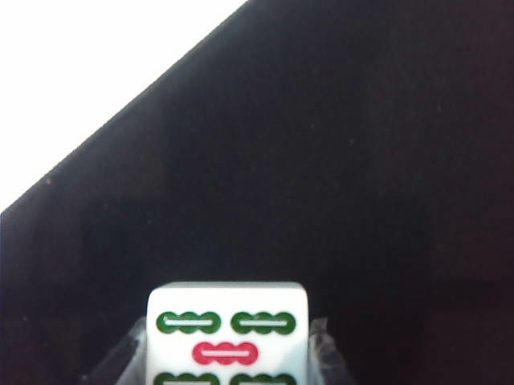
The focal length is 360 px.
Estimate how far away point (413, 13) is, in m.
0.123
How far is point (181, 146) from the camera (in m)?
0.123
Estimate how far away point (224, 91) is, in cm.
12.3
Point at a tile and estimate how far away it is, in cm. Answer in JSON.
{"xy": [226, 337], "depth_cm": 10.1}
